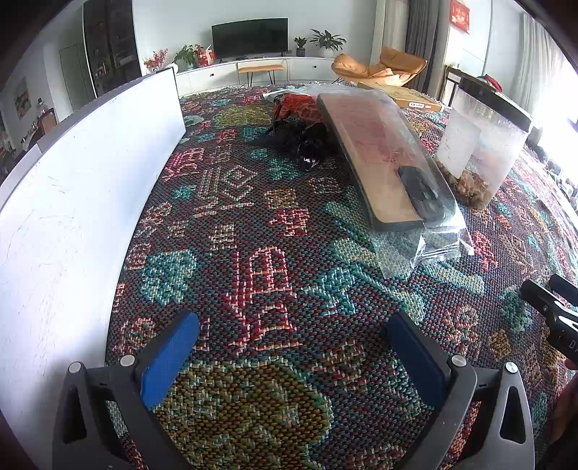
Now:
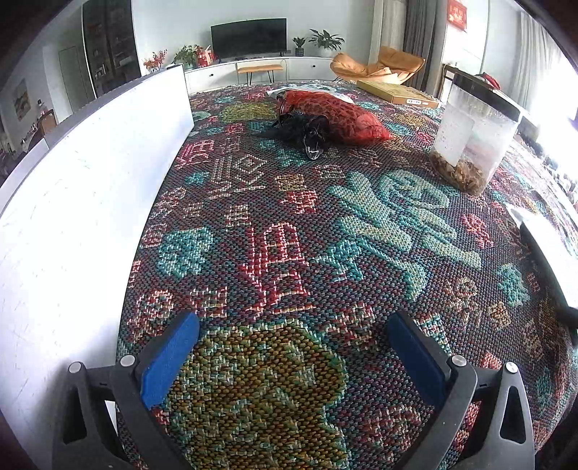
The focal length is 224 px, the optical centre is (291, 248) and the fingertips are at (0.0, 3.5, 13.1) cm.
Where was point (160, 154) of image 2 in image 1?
[149, 165]
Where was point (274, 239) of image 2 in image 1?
[260, 266]
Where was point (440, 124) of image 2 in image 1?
[444, 131]
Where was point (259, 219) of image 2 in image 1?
[246, 242]
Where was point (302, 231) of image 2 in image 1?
[291, 257]
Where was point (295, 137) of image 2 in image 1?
[289, 145]
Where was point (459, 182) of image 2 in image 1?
[462, 196]
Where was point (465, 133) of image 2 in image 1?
[471, 141]
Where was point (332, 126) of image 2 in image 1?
[330, 133]
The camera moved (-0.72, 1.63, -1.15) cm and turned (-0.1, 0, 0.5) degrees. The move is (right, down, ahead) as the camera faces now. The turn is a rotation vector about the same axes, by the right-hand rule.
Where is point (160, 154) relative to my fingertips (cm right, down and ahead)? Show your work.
In image 1: (149, 165)
Lens distortion: too large to triangulate
Depth: about 17.4 cm
Right of the camera: about -12.6 cm
Down from the camera: about -9.0 cm
From the fingertips = (right, down, depth) - fingertips = (-12.6, -9.0, 17.4) - (0.0, 3.5, 13.1) = (-12.6, -12.5, 4.3) cm
Is that point where the fingertips would close? no
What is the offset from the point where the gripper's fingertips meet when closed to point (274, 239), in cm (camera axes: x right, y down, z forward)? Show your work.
In image 1: (260, 266)
Lens distortion: small
Without the rotation = (260, 266) rotated by (0.1, 0, -0.5) degrees = (260, 266)
Disparity in y = 266 - 239 = 27 px
Pixels from centre = 266 - 248 = 18 px
Depth = (focal length * move down - pixels from centre * move ahead) / disparity = (224 * 1.63 - 18 * (-1.15)) / 27 = (365.12 - (-20.7)) / 27 = 385.82 / 27 = 14.3 cm
Right of the camera = (x - centre x) * depth / focal length = (274 - 291) * 14.3 / 224 = -1.1 cm
Down from the camera = (y - centre y) * depth / focal length = (239 - 248) * 14.3 / 224 = -0.6 cm
From the fingertips = (right, down, depth) - fingertips = (-1.1, -0.6, 14.3) - (0.0, 3.5, 13.1) = (-1.1, -4.1, 1.2) cm
Is that point where the fingertips would close? no
